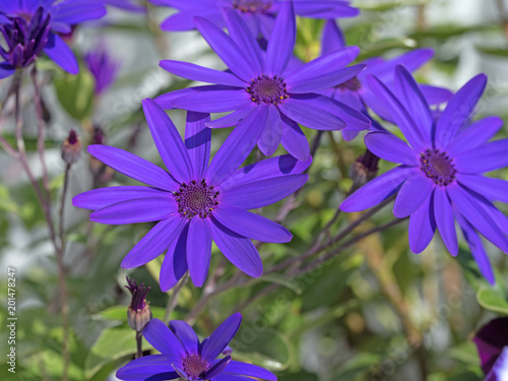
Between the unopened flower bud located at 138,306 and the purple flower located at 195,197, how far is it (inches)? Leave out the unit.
1.2
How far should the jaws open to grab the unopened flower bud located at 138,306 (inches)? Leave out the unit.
0.2
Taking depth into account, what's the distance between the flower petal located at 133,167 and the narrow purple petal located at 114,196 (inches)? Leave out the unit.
0.4
